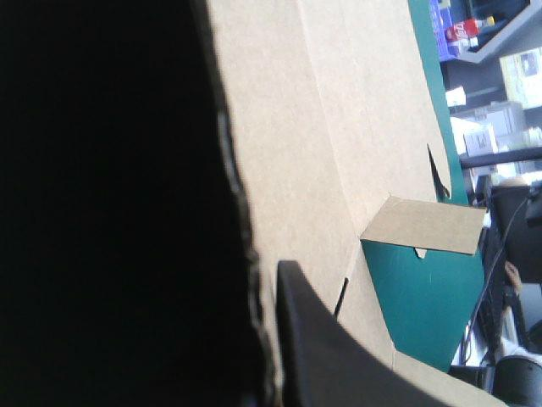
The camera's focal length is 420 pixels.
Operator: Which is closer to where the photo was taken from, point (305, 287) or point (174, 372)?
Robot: Point (174, 372).
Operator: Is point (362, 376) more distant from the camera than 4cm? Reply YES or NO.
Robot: YES.
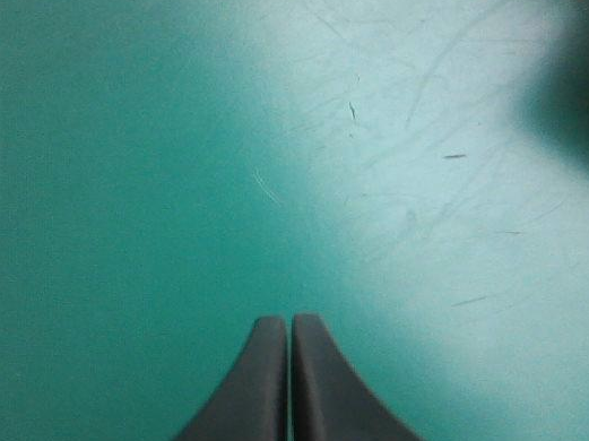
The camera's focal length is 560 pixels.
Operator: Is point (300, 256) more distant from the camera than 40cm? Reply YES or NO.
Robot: NO.
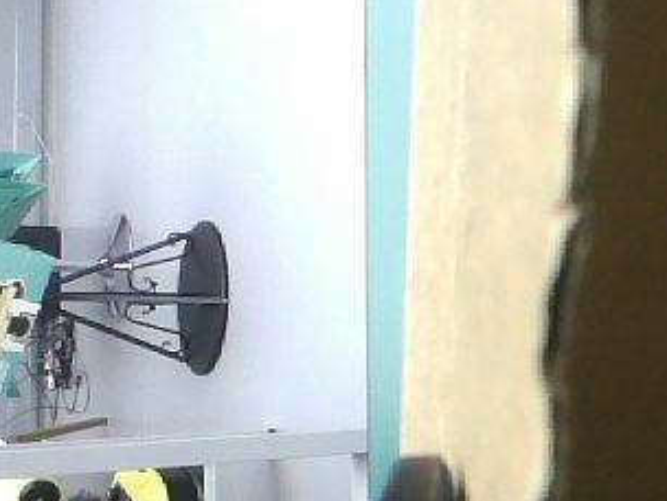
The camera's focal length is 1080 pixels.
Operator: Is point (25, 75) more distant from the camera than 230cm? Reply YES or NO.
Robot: YES.
